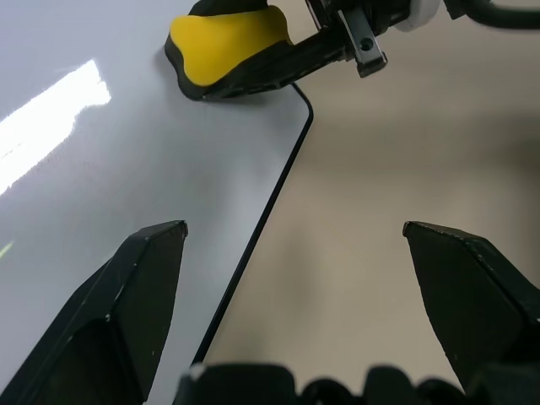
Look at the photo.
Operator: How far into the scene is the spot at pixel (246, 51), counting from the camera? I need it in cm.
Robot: approximately 17.1 centimeters
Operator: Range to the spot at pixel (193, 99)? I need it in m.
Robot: approximately 0.182 meters
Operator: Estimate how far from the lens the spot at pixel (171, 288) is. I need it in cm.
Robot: approximately 8.6 centimeters
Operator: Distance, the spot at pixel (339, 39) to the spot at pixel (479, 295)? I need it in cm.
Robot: approximately 13.3 centimeters
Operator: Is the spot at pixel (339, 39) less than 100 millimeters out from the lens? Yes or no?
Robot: no
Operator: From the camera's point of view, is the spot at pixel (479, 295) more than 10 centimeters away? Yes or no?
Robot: no
